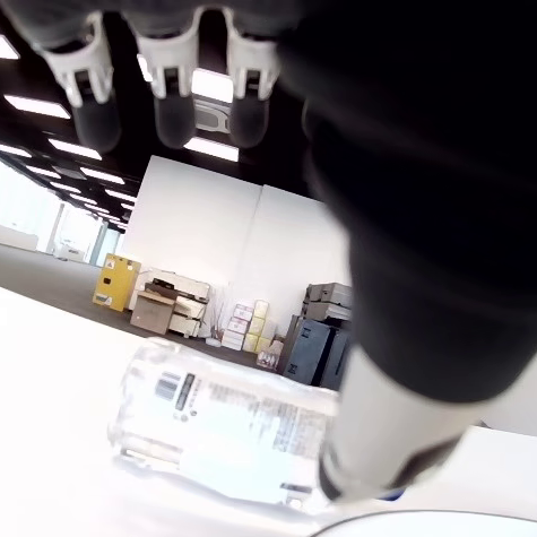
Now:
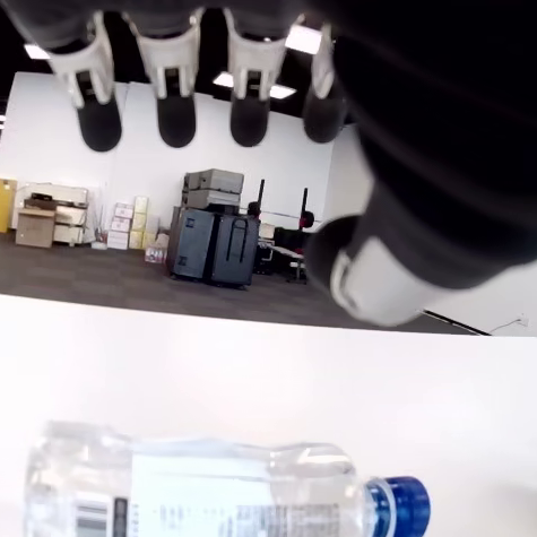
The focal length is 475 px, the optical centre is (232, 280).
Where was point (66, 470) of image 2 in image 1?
[161, 355]
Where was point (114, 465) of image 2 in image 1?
[193, 360]
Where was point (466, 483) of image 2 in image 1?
[475, 503]
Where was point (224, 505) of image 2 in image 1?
[256, 394]
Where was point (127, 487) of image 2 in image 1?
[197, 370]
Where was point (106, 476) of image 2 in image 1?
[186, 362]
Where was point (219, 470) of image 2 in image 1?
[260, 380]
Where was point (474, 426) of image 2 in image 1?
[502, 479]
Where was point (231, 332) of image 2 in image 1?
hidden
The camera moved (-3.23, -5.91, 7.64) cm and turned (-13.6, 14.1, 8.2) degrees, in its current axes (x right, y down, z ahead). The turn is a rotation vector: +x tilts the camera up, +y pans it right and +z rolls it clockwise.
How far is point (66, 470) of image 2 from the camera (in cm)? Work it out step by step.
In image 1: (161, 355)
Lens distortion: too large to triangulate
Estimated depth: about 11.5 cm
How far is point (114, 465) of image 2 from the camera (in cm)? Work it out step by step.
In image 1: (193, 360)
Lens distortion: too large to triangulate
Estimated depth: about 12.2 cm
